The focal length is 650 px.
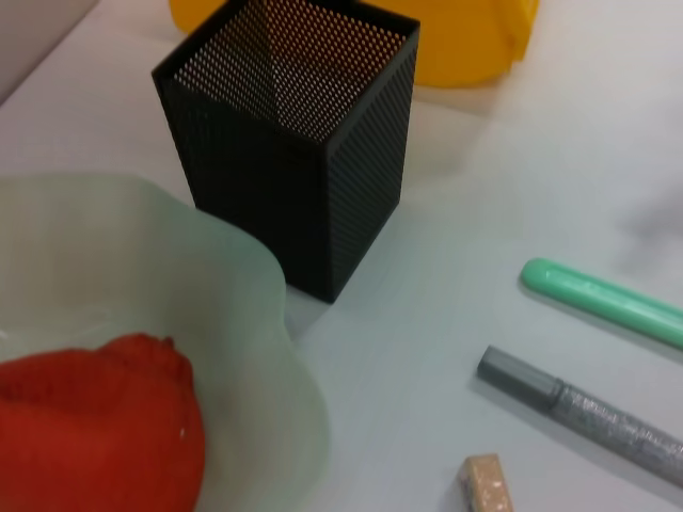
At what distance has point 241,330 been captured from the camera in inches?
9.86

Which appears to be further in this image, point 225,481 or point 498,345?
point 498,345

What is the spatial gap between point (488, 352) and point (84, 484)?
166 mm

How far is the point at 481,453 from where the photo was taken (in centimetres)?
26.8

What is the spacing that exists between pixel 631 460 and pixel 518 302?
0.266 feet

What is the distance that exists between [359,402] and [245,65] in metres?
0.153

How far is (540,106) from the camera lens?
380 mm

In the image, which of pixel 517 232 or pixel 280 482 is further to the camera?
pixel 517 232

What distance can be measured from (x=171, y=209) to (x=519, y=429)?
0.560ft

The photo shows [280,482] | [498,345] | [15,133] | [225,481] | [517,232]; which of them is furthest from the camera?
[15,133]

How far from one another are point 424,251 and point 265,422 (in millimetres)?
128

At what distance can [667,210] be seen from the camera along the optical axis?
1.102 ft

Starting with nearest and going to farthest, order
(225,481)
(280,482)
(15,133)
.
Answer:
(280,482) < (225,481) < (15,133)

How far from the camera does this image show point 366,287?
0.312 m

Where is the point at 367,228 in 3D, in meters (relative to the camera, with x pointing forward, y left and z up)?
(0.304, -0.015, 0.014)

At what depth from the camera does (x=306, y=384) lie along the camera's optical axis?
225 mm

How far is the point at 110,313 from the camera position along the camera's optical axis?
0.965ft

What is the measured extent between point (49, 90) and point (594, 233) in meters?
0.319

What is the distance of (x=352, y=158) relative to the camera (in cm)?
24.1

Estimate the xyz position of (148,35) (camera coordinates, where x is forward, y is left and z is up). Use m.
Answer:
(0.419, 0.119, 0.143)

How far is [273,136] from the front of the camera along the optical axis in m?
0.222

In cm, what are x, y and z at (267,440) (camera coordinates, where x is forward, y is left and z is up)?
(23.6, 2.4, -6.6)

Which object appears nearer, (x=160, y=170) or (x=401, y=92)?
(x=401, y=92)
